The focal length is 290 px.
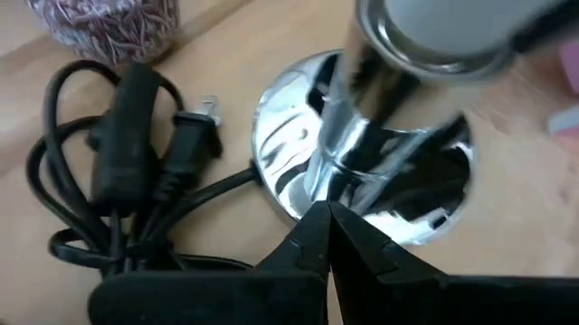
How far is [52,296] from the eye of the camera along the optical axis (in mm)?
109

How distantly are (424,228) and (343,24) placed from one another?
0.124 meters

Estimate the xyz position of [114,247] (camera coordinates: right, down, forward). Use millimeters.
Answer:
(-61, 28, 99)

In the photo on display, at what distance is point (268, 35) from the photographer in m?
0.166

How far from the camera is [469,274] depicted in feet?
0.410

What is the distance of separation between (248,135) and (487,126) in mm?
124

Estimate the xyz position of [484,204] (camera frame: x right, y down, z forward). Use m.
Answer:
(0.089, 0.018, 0.134)

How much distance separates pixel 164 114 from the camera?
0.143m

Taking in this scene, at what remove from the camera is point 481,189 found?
137 millimetres

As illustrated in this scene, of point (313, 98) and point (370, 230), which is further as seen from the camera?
point (313, 98)

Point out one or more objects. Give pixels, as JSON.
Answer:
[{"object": "chrome lamp stem", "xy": [347, 134]}]

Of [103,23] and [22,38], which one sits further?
[22,38]

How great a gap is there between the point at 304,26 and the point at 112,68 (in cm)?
10.5

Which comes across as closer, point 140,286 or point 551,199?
point 140,286

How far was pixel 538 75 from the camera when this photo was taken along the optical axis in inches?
6.64

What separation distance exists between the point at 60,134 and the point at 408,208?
6.20 inches

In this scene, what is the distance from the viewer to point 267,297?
34 mm

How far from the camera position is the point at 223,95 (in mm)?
148
